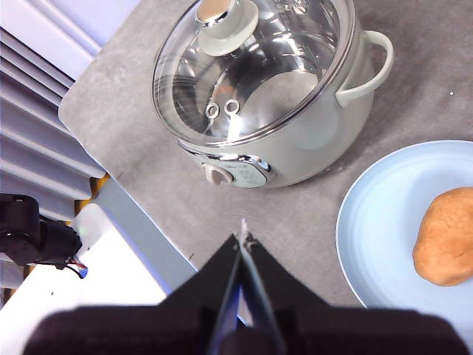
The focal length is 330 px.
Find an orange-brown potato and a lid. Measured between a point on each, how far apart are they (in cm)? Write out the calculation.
Orange-brown potato: at (442, 254), depth ≈ 27.8 cm
Lid: at (242, 64), depth ≈ 47.3 cm
Difference across the image ≈ 27.9 cm
Depth difference = 47.3 − 27.8 = 19.5 cm
Total distance = √(difference across the image² + depth difference²) = √(27.9² + 19.5²) = 34.0 cm
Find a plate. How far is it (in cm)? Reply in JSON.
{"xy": [385, 205], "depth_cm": 36.3}
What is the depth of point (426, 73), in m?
0.405
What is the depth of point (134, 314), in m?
0.055
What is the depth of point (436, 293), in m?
0.314
